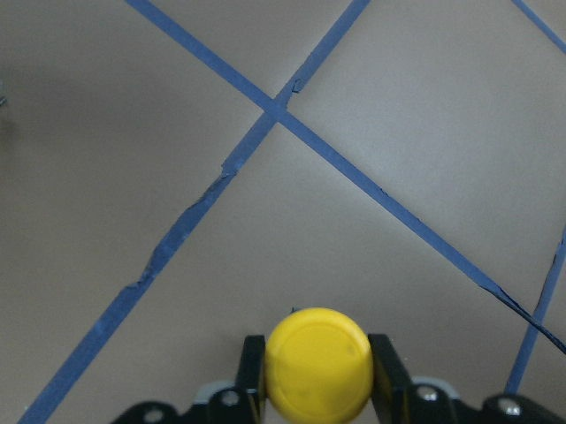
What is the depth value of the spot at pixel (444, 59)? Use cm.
approx. 31.0 cm
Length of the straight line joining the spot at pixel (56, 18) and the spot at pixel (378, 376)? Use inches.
approx. 9.2 in
